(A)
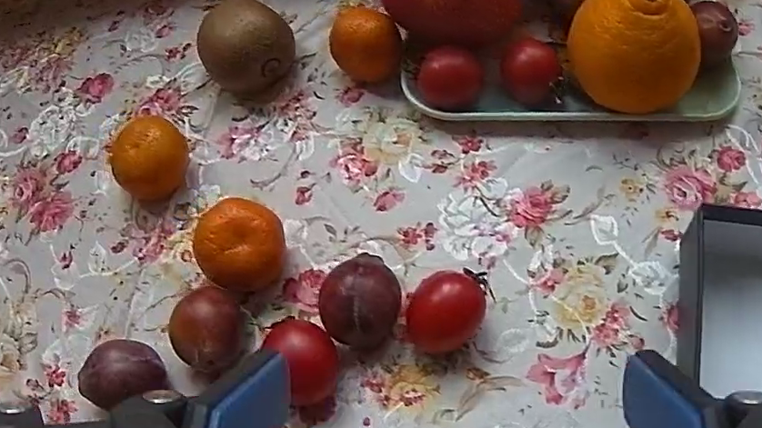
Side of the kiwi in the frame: left.
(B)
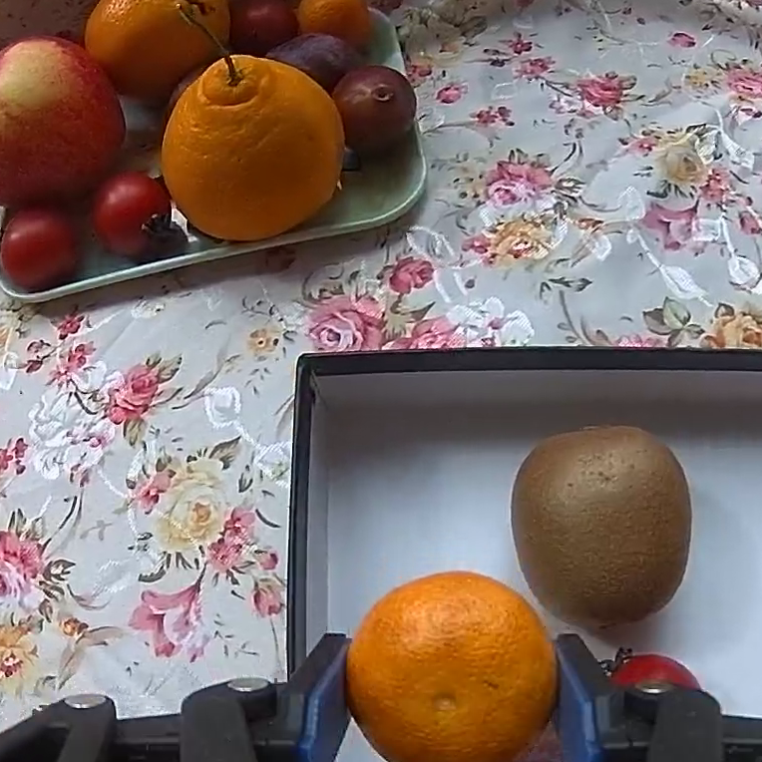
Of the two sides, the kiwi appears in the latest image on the right.
